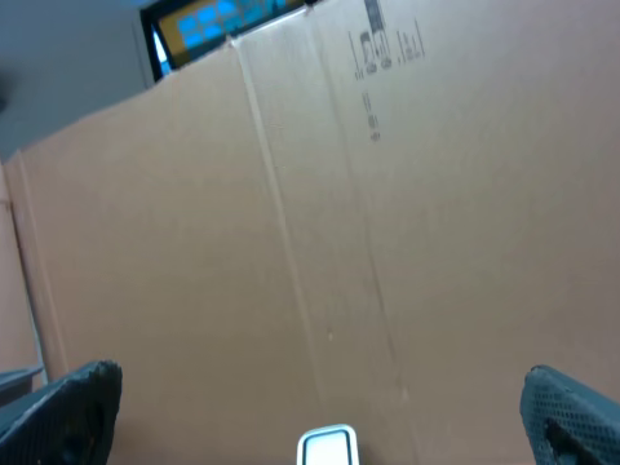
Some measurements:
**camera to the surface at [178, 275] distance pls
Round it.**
I'd say 82 centimeters.

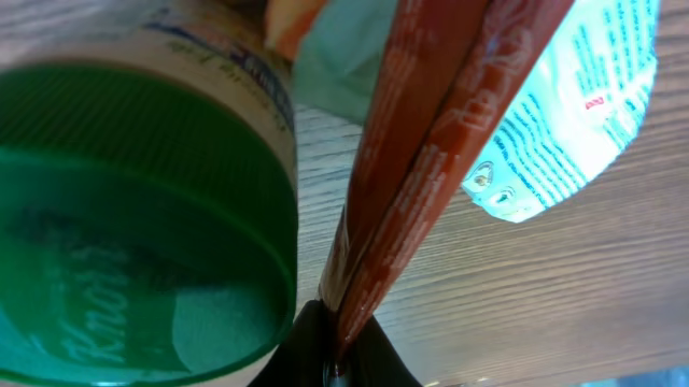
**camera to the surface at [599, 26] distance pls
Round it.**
I'd say 8 centimeters.

